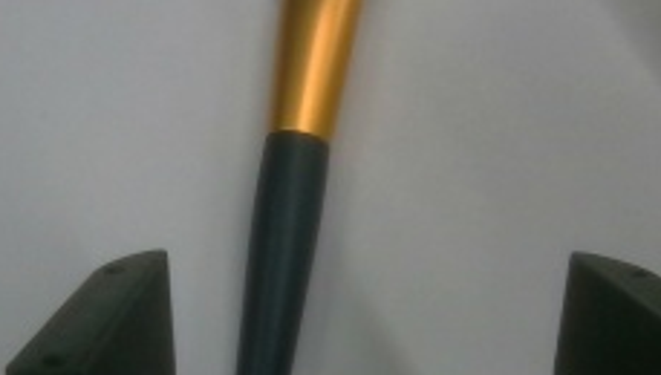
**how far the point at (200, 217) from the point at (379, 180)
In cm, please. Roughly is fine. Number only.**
5

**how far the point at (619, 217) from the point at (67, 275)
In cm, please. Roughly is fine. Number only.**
15

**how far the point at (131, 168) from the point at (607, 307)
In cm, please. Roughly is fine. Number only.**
12

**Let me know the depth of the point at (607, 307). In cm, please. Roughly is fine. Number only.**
9

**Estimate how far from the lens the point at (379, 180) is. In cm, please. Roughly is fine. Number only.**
17

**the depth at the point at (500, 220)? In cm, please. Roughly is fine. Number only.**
17

